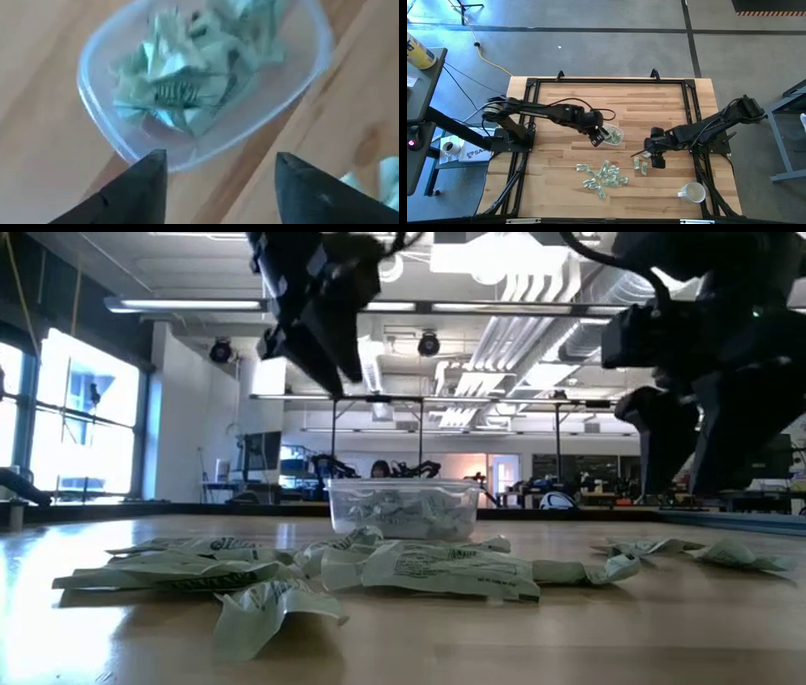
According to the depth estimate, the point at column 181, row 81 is 8 in from the camera.
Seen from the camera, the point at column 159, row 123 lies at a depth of 9 in.
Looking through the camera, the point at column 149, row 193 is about 3 in away.
